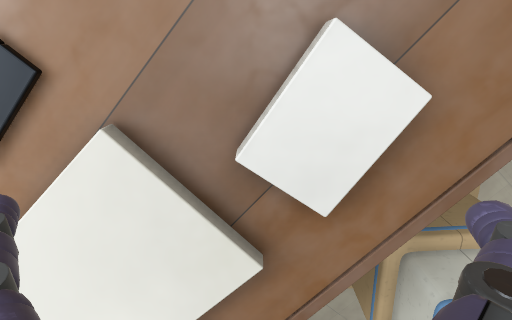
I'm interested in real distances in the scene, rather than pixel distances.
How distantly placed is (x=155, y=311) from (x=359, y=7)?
315 mm

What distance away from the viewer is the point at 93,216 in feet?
0.783

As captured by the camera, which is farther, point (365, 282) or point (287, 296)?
point (365, 282)

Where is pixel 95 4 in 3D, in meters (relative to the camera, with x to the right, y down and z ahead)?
(-0.114, -0.110, 0.202)

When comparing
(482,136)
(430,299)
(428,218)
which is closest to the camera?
(482,136)

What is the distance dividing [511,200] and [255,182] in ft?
4.455

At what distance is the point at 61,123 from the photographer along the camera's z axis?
232 mm

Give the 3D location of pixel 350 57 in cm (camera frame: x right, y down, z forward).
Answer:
(6.3, -6.9, 19.1)

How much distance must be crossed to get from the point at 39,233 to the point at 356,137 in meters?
0.274

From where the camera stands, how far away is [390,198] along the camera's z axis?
0.840 feet

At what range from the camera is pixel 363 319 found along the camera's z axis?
1.355 metres

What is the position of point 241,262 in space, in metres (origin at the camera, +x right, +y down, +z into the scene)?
(-0.013, 0.092, 0.255)

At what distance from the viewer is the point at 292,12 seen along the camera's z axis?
20.4 centimetres

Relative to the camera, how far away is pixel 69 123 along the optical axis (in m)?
0.232

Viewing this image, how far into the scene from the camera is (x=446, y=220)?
67.9cm

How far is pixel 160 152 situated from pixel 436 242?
64.2cm

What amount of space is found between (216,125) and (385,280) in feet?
2.058

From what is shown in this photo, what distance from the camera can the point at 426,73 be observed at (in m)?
0.219

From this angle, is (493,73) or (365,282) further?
(365,282)

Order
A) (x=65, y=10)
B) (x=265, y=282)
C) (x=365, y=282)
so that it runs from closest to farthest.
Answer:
(x=65, y=10) < (x=265, y=282) < (x=365, y=282)

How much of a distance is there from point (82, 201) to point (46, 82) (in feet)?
0.318

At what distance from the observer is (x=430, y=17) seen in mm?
205
